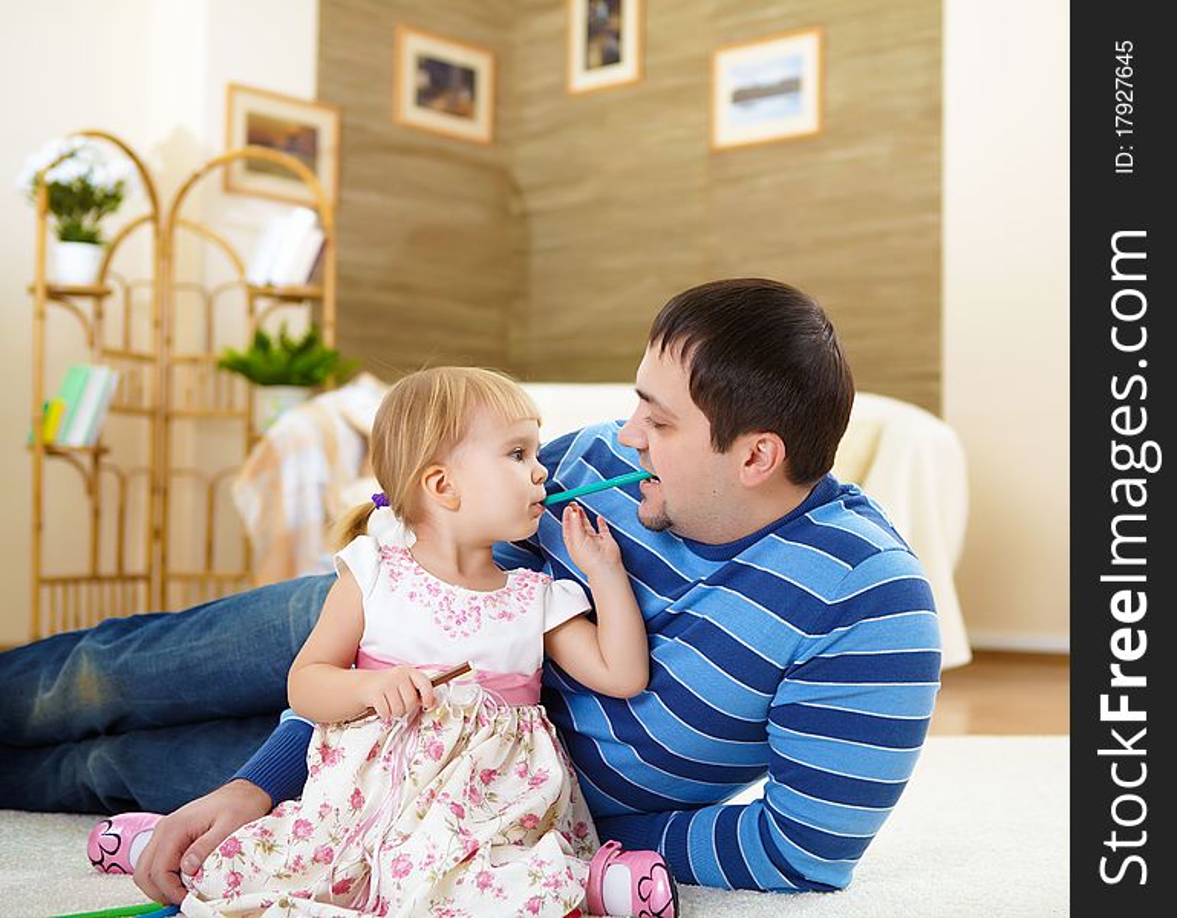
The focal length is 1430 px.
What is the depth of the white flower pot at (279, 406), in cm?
452.7
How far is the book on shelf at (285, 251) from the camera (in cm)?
477.3
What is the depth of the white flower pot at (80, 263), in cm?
446.5
